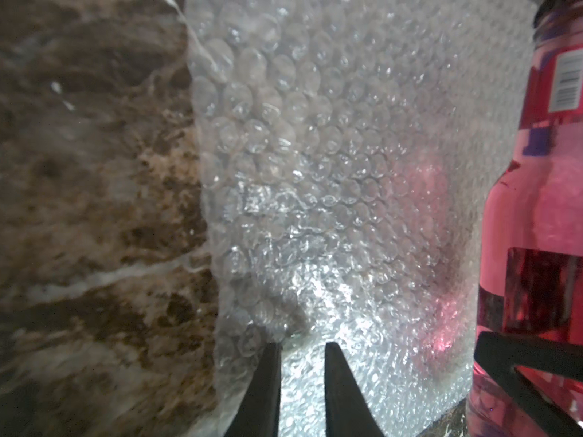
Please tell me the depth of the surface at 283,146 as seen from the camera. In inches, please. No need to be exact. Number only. 3
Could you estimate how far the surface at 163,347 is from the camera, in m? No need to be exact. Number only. 0.08
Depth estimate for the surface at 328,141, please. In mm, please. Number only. 97
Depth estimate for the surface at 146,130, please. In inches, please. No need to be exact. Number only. 3
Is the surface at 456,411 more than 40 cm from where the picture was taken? No.
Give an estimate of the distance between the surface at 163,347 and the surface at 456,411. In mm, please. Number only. 224
